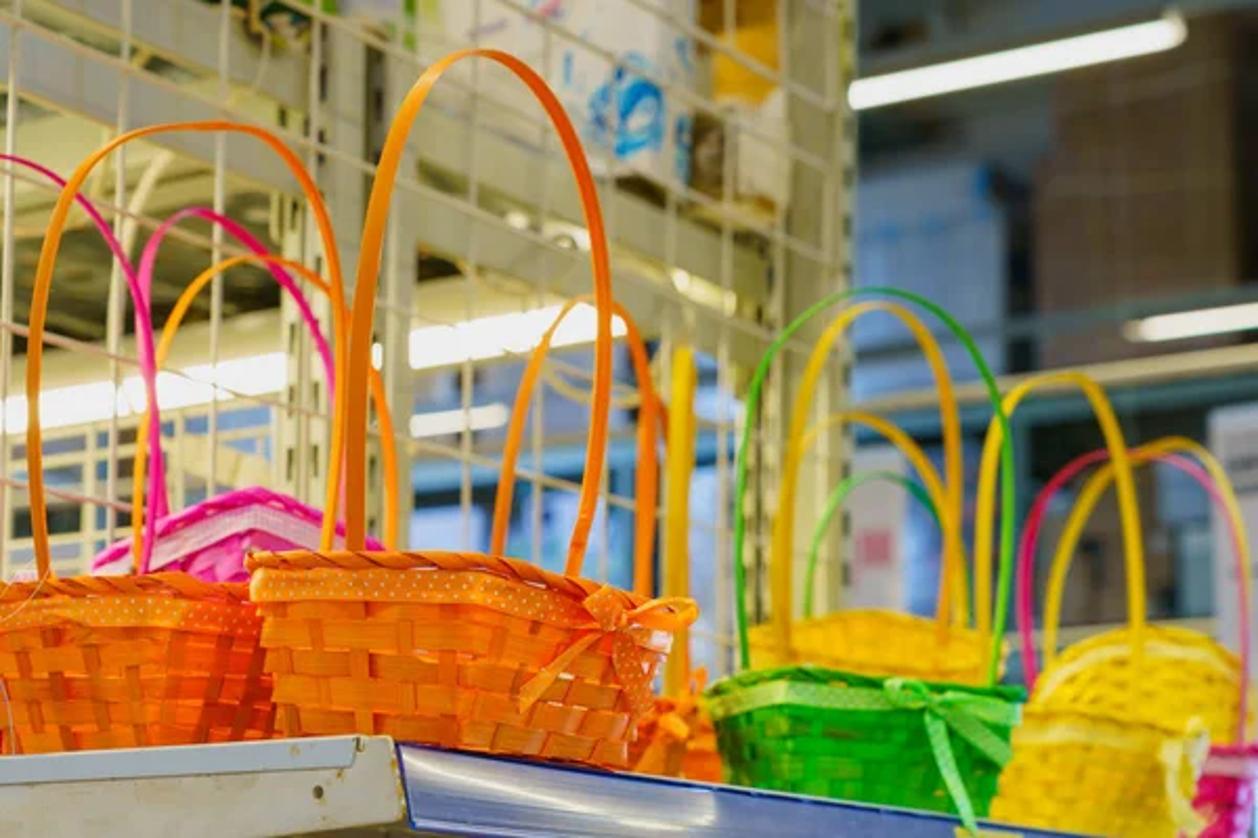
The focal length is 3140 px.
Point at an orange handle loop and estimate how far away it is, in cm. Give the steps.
Pixel: (370, 290)
Endpoints: (361, 545), (487, 51)
Size in pixels = sqrt((487 - 361)**2 + (545 - 51)**2) = 510 px
Real size ~ 25.6 cm
Depth = focal length * real size / size in pixels = 3140 * 25.6 / 510 = 157.6 cm
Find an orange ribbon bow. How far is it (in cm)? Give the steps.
Pixel: (623, 644)
Endpoints: (521, 696), (695, 604)
Size in pixels = sqrt((695 - 521)**2 + (696 - 604)**2) = 197 px
Real size ~ 10.2 cm
Depth = focal length * real size / size in pixels = 3140 * 10.2 / 197 = 162.6 cm
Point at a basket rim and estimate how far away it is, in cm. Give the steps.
Pixel: (439, 562)
Endpoints: (250, 554), (648, 600)
Size in pixels = sqrt((648 - 250)**2 + (600 - 554)**2) = 401 px
Real size ~ 20.0 cm
Depth = focal length * real size / size in pixels = 3140 * 20.0 / 401 = 156.6 cm
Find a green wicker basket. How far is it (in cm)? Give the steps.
Pixel: (866, 709)
Endpoints: (850, 294), (875, 801)
Size in pixels = sqrt((875 - 850)**2 + (801 - 294)**2) = 508 px
Real size ~ 31.4 cm
Depth = focal length * real size / size in pixels = 3140 * 31.4 / 508 = 194.1 cm
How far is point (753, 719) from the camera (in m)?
1.960
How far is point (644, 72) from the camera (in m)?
2.529
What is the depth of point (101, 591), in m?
1.605
